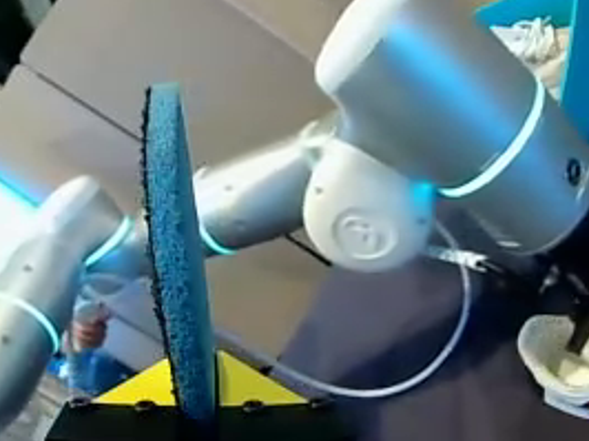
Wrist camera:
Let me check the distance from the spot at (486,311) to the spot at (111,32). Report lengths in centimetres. 170.8 cm.
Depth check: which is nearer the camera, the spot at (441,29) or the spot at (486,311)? The spot at (441,29).
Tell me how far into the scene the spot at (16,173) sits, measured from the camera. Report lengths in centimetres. 172.9 cm.
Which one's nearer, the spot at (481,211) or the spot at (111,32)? The spot at (481,211).
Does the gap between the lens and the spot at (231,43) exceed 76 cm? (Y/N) Y.
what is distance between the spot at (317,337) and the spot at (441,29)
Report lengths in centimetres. 77.3 cm.
